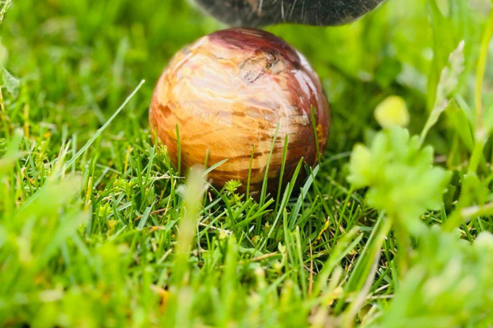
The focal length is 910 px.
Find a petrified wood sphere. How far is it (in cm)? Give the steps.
Location: (240, 107)
Edge pixels: (154, 89), (328, 127)
Size in the image = √((328 - 154)² + (127 - 89)²) = 178 px
True size ≈ 7.3 cm
Distance = focal length × true size / size in the image = 910 × 7.3 / 178 = 37.3 cm
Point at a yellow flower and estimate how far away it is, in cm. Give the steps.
Location: (392, 112)
Edge pixels: (374, 113), (408, 111)
Size in the image = √((408 - 374)² + (113 - 111)²) = 34 px
True size ≈ 1.1 cm
Distance = focal length × true size / size in the image = 910 × 1.1 / 34 = 29.4 cm
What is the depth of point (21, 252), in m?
0.291
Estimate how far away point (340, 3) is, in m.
0.363
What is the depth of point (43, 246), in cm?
29.8
